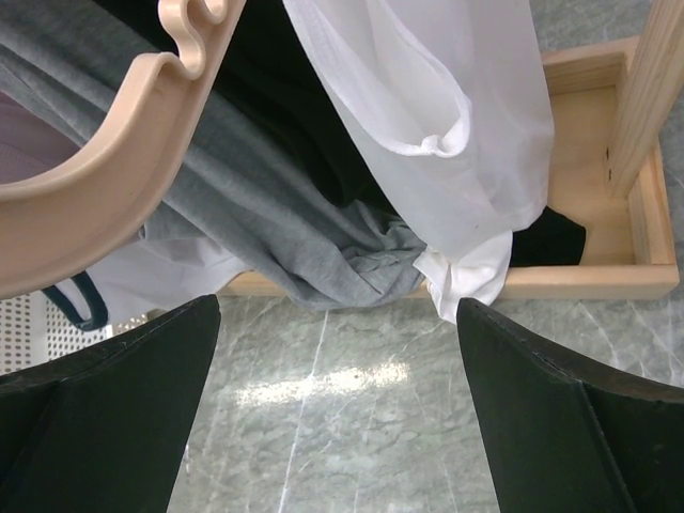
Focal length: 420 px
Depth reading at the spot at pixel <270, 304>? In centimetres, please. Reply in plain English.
Approximately 49.3 cm.
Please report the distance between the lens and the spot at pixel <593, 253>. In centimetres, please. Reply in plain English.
Depth: 38.0 cm.
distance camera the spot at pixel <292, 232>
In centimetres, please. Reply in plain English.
About 34.3 cm.
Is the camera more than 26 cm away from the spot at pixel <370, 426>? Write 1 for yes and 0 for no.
1
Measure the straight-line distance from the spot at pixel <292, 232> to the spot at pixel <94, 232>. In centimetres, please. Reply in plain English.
Approximately 27.3 cm.
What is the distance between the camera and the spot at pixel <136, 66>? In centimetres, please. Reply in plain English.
Close to 7.6 cm.
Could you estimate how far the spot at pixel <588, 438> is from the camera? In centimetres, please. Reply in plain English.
Roughly 6.6 cm.
